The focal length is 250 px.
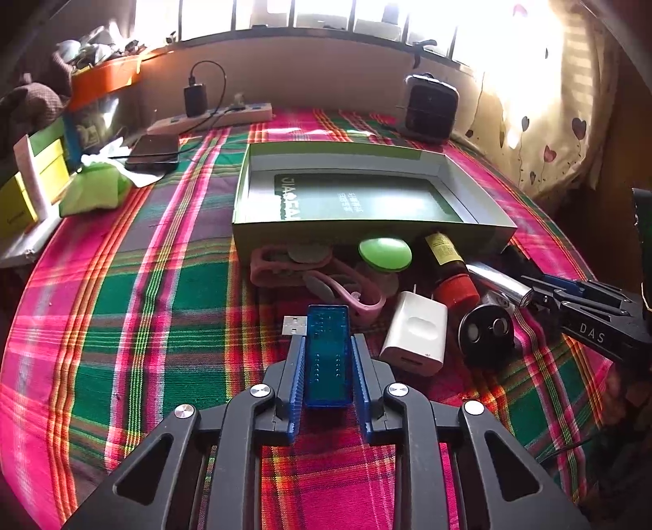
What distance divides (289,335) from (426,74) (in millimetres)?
544

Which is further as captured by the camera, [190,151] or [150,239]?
[190,151]

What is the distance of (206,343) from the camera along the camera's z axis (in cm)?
12.6

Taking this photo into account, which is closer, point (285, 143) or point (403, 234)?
point (403, 234)

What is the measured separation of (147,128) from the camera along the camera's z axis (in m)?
0.430

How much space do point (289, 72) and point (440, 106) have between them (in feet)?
1.147

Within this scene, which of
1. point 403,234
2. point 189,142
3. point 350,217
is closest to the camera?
point 403,234

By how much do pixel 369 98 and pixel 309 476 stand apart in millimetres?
688

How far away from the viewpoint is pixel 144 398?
0.098 meters

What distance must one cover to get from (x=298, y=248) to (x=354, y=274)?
37 millimetres

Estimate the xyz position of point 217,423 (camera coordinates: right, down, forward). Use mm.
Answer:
(-33, 46, 63)

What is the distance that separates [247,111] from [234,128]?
0.164 feet

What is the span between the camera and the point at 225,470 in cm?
4.3

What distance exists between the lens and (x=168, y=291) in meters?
0.145

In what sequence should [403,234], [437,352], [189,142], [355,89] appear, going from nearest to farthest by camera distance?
[437,352], [403,234], [189,142], [355,89]

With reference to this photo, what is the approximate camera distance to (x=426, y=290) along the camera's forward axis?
0.167 meters

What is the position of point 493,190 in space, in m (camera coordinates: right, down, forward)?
(0.268, -0.138, 0.316)

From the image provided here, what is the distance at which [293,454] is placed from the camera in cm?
9.5

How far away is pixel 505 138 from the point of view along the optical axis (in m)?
0.458

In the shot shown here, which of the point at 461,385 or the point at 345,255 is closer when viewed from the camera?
the point at 461,385

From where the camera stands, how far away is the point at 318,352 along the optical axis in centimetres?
11.4

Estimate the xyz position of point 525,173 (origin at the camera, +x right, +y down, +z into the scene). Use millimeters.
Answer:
(514, -266, 448)

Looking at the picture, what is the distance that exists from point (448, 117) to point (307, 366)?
490mm
